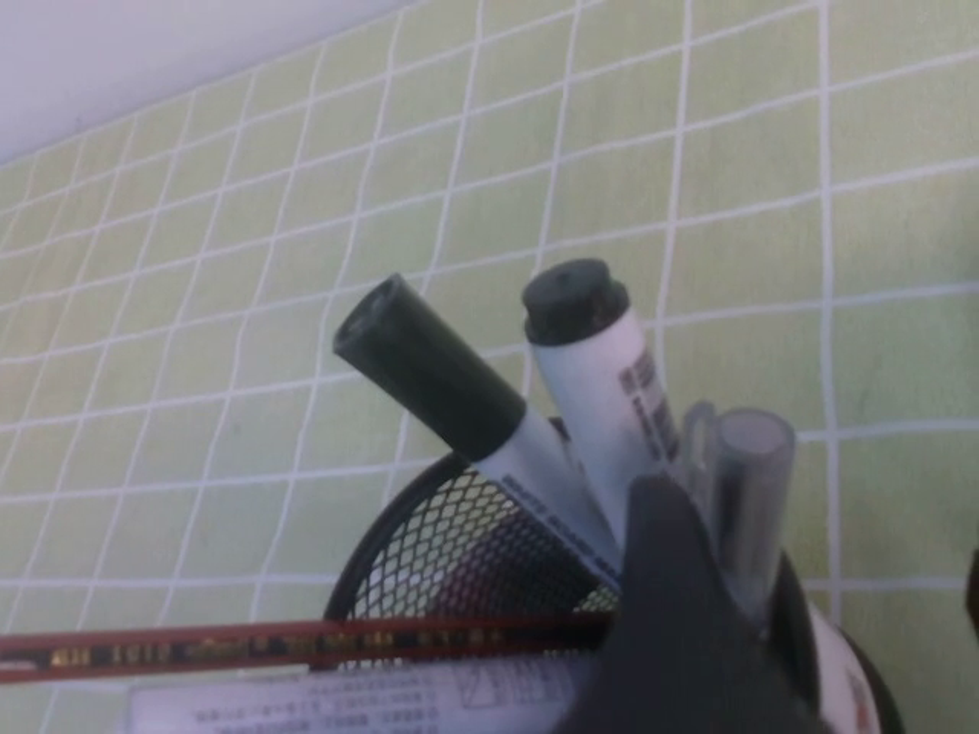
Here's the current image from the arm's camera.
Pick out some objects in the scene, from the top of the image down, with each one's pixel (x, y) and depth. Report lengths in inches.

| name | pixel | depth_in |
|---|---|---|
| whiteboard marker | [392, 335] | 5.4 |
| whiteboard marker | [592, 355] | 4.8 |
| clear capped pen | [739, 461] | 4.3 |
| black mesh pen holder | [452, 543] | 7.0 |
| dark red pencil | [83, 655] | 5.7 |
| whiteboard marker | [522, 695] | 6.5 |

